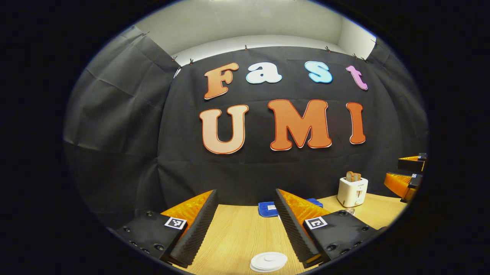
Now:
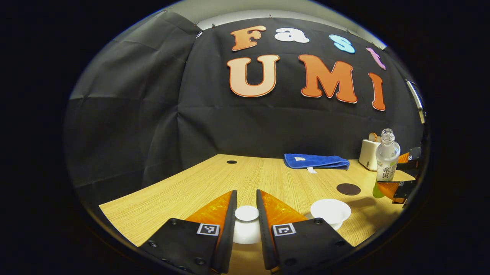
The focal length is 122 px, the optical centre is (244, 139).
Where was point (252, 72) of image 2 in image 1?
[222, 126]
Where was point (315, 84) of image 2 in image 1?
[285, 136]
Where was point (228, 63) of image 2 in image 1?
[200, 115]
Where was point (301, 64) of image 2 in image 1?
[271, 113]
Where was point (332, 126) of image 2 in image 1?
[305, 174]
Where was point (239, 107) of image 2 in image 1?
[213, 163]
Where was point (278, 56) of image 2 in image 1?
[247, 106]
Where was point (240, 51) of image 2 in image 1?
[212, 100]
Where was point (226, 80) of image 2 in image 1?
[199, 134]
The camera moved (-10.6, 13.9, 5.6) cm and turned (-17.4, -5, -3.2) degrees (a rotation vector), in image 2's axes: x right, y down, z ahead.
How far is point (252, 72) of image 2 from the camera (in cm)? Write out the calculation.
Same point in image 1: (222, 126)
Lens distortion: too large to triangulate
Depth by eye ≈ 63.5 cm
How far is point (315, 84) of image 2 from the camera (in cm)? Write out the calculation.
Same point in image 1: (285, 136)
Lens distortion: too large to triangulate
Depth by eye ≈ 53.3 cm
